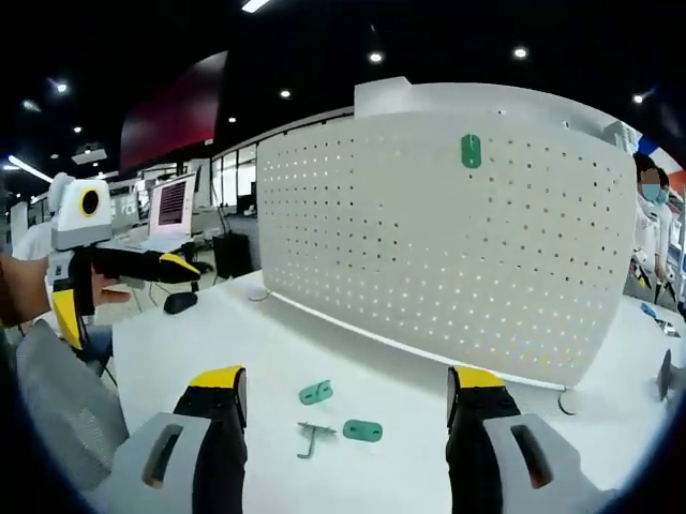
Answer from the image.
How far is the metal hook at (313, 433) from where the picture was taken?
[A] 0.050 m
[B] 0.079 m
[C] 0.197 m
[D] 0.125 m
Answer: C
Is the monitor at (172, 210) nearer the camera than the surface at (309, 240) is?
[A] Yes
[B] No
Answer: B
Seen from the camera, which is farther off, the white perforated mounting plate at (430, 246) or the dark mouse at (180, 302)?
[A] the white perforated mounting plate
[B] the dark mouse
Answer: B
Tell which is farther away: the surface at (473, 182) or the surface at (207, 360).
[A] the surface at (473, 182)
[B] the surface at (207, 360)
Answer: B
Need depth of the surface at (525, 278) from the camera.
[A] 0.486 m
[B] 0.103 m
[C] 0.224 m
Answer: C
